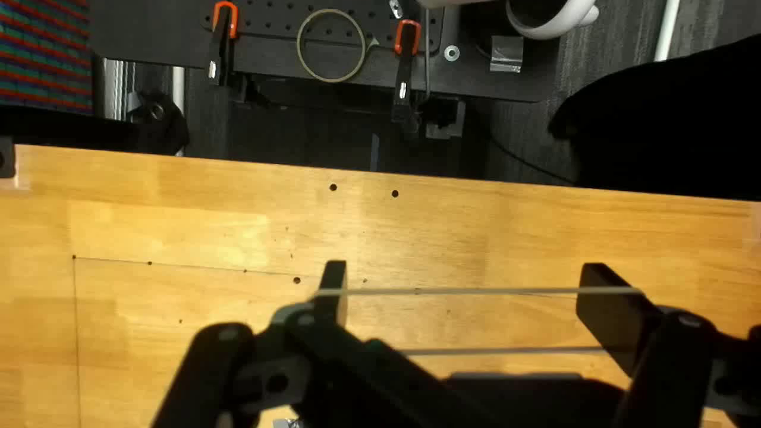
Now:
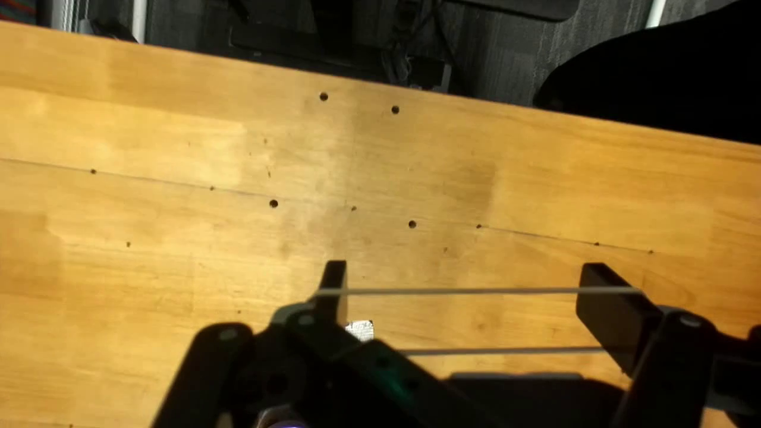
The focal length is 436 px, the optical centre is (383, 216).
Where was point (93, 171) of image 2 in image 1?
[149, 263]
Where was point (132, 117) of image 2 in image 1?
[177, 217]
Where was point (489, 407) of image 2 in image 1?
on the gripper
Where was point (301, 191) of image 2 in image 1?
[319, 269]
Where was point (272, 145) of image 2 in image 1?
[292, 232]
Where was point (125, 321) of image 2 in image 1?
hidden
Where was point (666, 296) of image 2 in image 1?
hidden
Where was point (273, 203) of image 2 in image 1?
[296, 280]
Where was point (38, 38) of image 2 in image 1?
[102, 159]
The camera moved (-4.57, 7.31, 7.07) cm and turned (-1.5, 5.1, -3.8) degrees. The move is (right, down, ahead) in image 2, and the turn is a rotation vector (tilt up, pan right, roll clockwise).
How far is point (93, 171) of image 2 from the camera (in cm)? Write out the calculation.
In image 1: (149, 263)
Lens distortion: small
With the camera's turn undone = (149, 263) rotated by (1.5, -5.1, 3.8) degrees = (95, 236)
Disparity in y = 236 − 171 = 65 px
Pixels from centre = 236 − 216 = 20 px
Depth = (focal length × move down − pixels from centre × move ahead) ÷ disparity = (436 × 7.31 − 20 × 7.07) ÷ 65 = (3187.16 − 141.4) ÷ 65 = 3045.76 ÷ 65 = 46.9 cm
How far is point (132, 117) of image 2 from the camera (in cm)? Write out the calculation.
In image 1: (177, 217)
Lens distortion: small
With the camera's turn undone = (177, 217) rotated by (1.5, -5.1, 3.8) degrees = (128, 190)
Disparity in y = 190 − 117 = 73 px
Pixels from centre = 190 − 216 = -26 px
Depth = (focal length × move down − pixels from centre × move ahead) ÷ disparity = (436 × 7.31 − (-26) × 7.07) ÷ 73 = (3187.16 − (-183.82)) ÷ 73 = 3370.98 ÷ 73 = 46.2 cm
